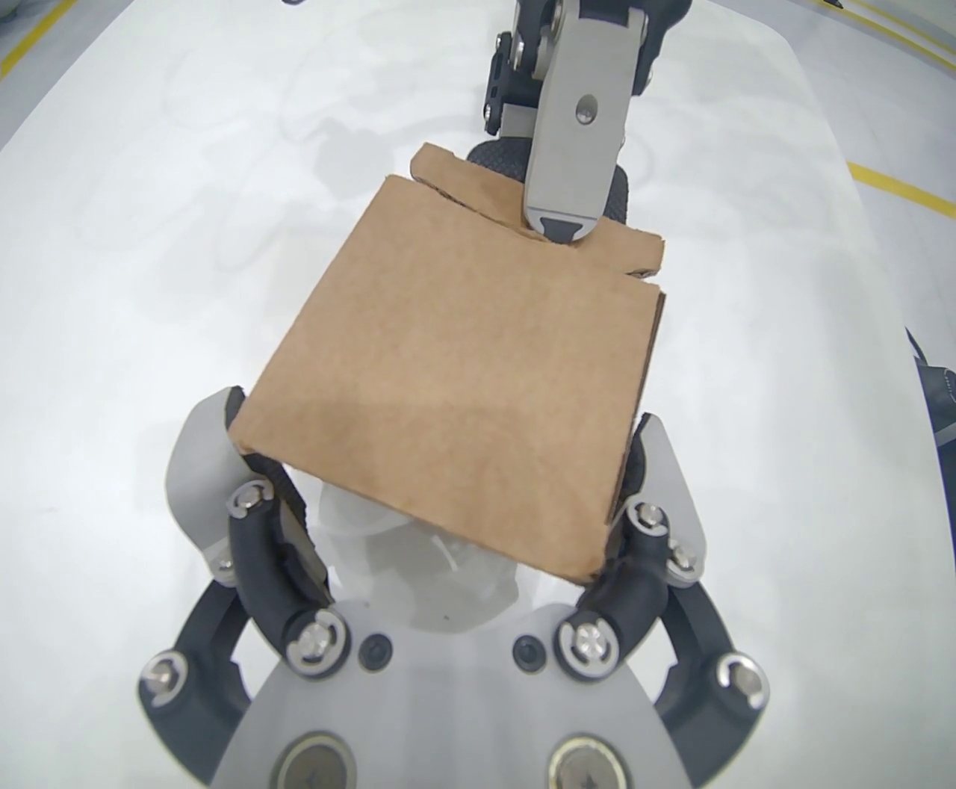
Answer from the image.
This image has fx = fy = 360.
Q1. Could you tell me the width of the brown cardboard carton at (459,373)?
a. 4.4 centimetres
b. 8.9 centimetres
A1. b

Q2. Compute the depth of the brown cardboard carton at (459,373) in camera coordinates.
a. 18.1 centimetres
b. 9.0 centimetres
A2. b

